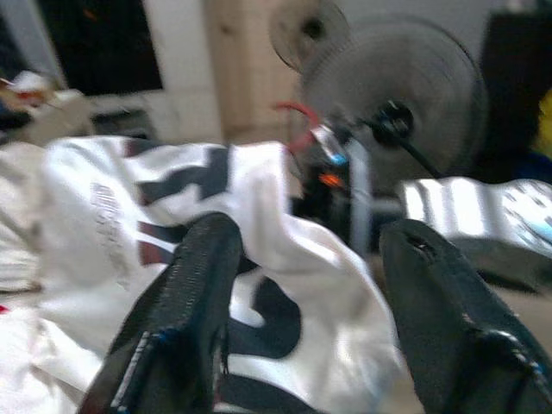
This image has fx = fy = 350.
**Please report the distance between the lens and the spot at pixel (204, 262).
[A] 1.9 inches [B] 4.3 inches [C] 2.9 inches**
[C]

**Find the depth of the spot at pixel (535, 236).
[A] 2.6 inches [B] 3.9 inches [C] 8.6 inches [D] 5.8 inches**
[C]

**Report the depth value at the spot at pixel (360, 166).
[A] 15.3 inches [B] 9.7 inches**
[B]

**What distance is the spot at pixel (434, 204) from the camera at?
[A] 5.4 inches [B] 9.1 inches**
[B]

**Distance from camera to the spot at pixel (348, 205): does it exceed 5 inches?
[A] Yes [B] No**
[A]

